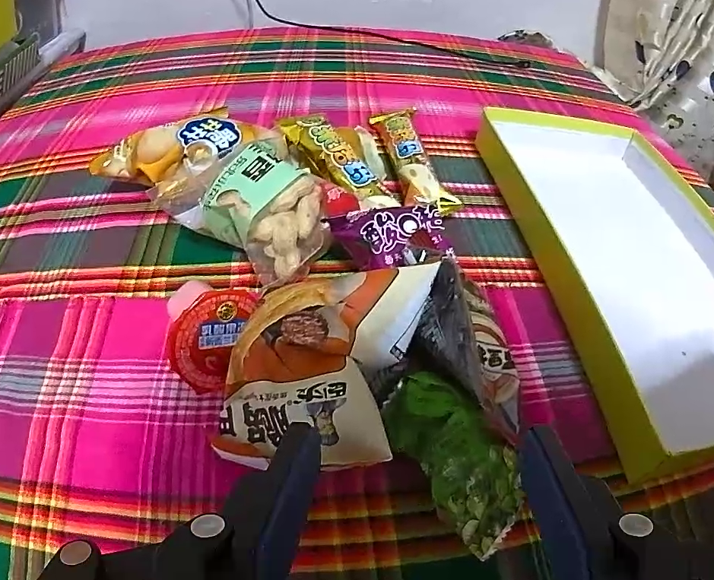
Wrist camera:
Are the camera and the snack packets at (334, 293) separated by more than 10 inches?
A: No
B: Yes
A: No
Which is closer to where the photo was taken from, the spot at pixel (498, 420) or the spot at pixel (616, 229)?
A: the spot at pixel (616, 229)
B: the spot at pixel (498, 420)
B: the spot at pixel (498, 420)
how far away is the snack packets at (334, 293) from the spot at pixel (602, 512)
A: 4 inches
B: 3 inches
A: 4 inches
